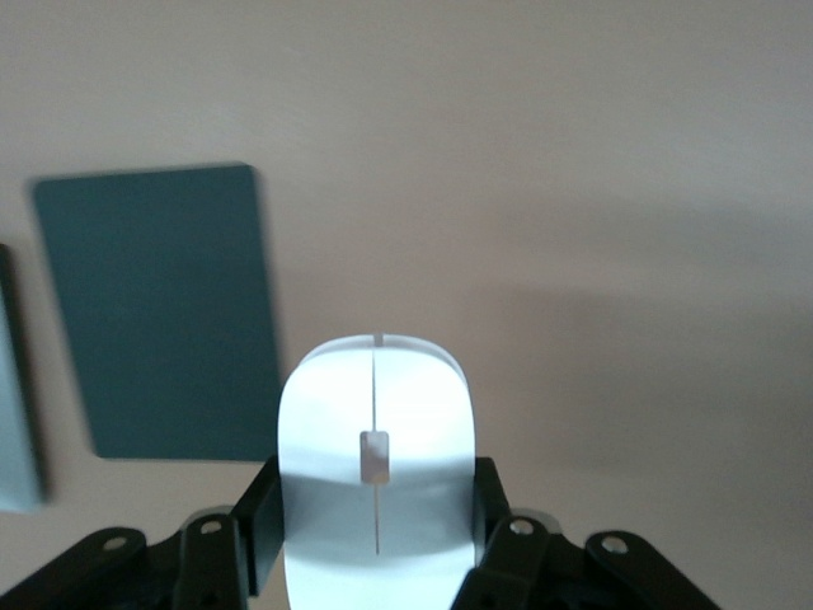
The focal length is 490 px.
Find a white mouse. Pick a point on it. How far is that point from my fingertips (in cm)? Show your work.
Where the fingertips would meet: at (379, 496), depth ≈ 16.4 cm
White mouse: at (376, 441), depth ≈ 13.3 cm
Forward = object depth − fingertip depth = 13.3 − 16.4 = -3.1 cm
Right of the fingertips ≈ 0.1 cm
Down from the fingertips ≈ -2.7 cm
Straight-line distance = √(forward² + right² + down²) = √((-3.1)² + 0.1² + (-2.7)²) = 4.1 cm
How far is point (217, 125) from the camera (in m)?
0.30
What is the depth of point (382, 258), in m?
0.31
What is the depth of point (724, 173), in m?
0.28
